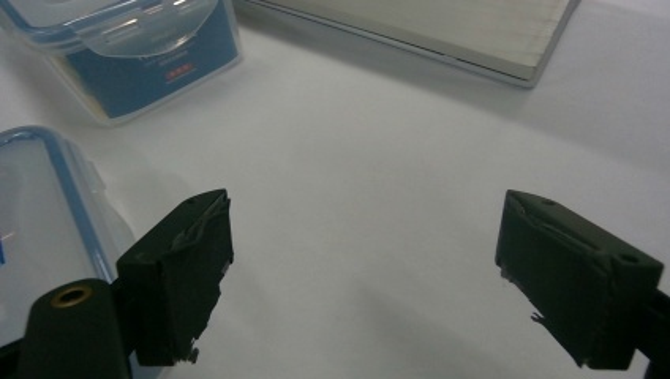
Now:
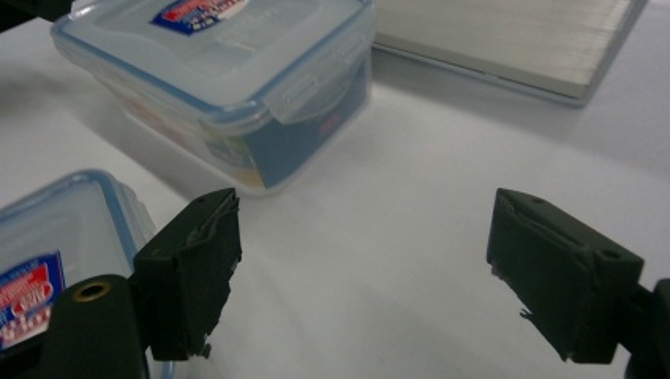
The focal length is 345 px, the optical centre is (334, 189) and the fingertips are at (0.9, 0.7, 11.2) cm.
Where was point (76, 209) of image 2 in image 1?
[15, 165]
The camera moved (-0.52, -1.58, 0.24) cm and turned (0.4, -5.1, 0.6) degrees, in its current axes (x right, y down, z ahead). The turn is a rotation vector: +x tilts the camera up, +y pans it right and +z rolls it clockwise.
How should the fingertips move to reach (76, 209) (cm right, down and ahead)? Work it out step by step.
Same point in image 1: (15, 165)
Lens distortion: small
Corrected for the turn = (15, 165) rotated by (-0.4, 5.1, -0.6) degrees = (68, 172)
Shift in y = 172 − 209 = -37 px
Pixels from centre = 172 − 189 = -17 px
Depth = (focal length × move down − pixels from centre × move ahead) / shift = (345 × (-1.58) − (-17) × 0.24) / (-37) = (-545.1 − (-4.08)) / (-37) = -541.02 / (-37) = 14.6 cm
Right of the camera = (x − centre x) × depth / focal length = (76 − 334) × 14.6 / 345 = -10.9 cm
Down from the camera = (y − centre y) × depth / focal length = (209 − 189) × 14.6 / 345 = 0.8 cm
From the fingertips = (right, down, depth) − fingertips = (-10.9, 0.8, 14.6) − (0.9, 0.7, 11.2) = (-11.8, 0.1, 3.4) cm
Would closing now pinch that exact spot? no
